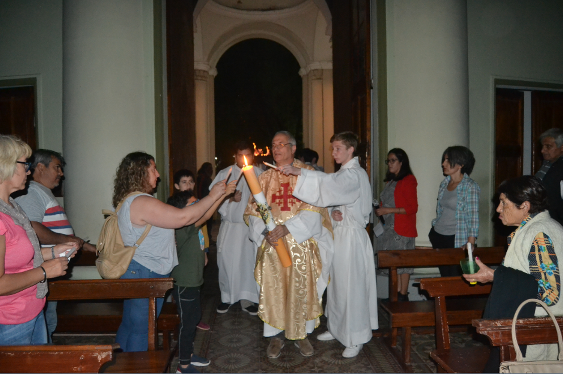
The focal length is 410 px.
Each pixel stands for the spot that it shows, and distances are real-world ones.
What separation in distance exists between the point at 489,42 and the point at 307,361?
4709 millimetres

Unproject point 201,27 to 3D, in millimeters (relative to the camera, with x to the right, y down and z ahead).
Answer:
(-2305, -4588, 11812)

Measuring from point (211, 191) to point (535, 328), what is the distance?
192cm

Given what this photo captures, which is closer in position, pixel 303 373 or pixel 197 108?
pixel 303 373

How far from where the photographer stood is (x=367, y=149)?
5156 millimetres

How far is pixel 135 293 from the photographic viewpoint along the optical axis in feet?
8.79

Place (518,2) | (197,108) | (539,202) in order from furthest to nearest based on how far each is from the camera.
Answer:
(197,108)
(518,2)
(539,202)

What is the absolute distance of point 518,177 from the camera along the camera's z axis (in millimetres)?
2316

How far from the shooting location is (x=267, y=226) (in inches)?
120

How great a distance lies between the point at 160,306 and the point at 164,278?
1.40 feet

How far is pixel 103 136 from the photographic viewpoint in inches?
176

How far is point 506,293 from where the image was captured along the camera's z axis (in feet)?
6.92

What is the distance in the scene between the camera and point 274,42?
2167 cm

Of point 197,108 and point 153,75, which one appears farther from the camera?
point 197,108

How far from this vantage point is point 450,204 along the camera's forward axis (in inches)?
158

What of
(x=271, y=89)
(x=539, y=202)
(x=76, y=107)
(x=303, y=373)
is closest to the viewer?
(x=539, y=202)

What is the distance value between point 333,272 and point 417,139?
2015mm

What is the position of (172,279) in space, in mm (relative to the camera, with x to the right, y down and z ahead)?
(-712, 605, 2691)

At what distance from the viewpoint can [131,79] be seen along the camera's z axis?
454 centimetres

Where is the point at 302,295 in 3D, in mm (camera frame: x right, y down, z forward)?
(184, 942, 3555)

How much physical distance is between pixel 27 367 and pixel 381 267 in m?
2.64

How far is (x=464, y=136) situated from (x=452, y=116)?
0.28 metres

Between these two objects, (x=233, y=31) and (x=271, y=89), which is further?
(x=271, y=89)
